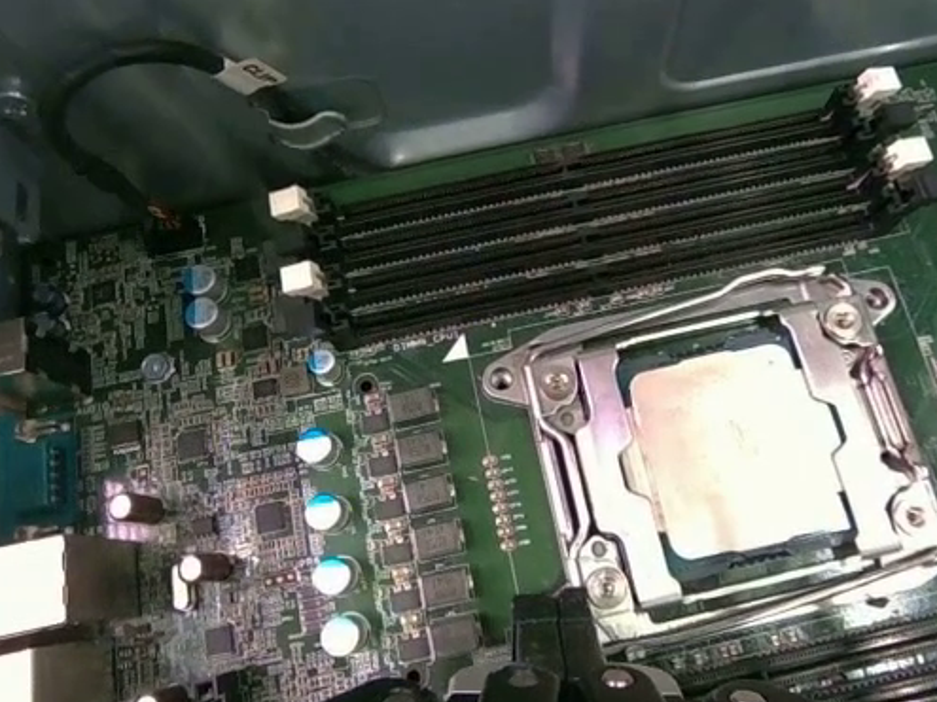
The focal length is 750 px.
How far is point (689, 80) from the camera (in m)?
0.194
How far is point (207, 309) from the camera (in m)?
0.179
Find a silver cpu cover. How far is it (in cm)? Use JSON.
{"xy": [724, 432], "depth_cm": 16.7}
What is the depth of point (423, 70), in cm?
17.2
